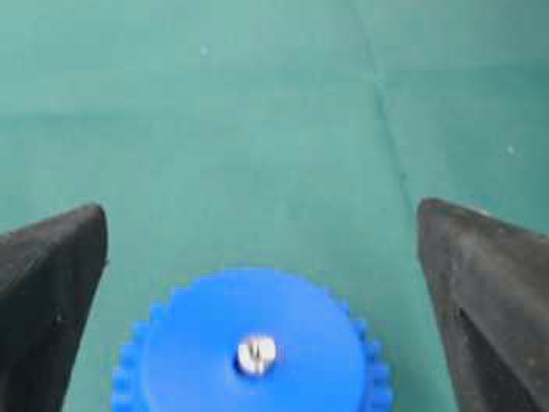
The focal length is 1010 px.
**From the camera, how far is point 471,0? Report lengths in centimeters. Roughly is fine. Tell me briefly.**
In this image, the depth of point 471,0 is roughly 51cm.

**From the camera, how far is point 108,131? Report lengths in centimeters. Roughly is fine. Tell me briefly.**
In this image, the depth of point 108,131 is roughly 45cm.

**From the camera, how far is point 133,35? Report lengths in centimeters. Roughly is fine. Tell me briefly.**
In this image, the depth of point 133,35 is roughly 49cm.

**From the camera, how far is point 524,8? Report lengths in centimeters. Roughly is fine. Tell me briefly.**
In this image, the depth of point 524,8 is roughly 50cm.

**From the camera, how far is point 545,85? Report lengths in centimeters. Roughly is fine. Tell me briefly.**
In this image, the depth of point 545,85 is roughly 47cm.

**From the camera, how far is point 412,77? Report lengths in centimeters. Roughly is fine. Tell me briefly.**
In this image, the depth of point 412,77 is roughly 47cm.

